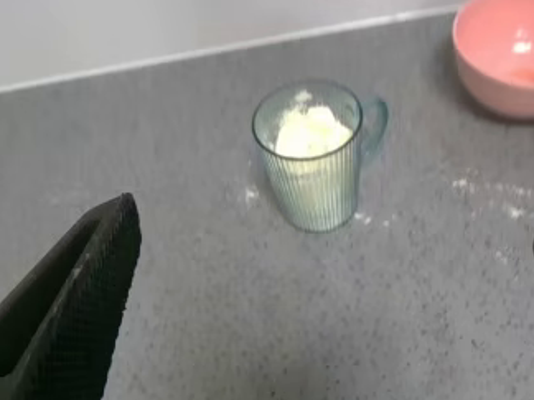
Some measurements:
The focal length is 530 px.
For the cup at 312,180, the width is 88 millimeters.
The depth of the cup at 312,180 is 401 millimeters.
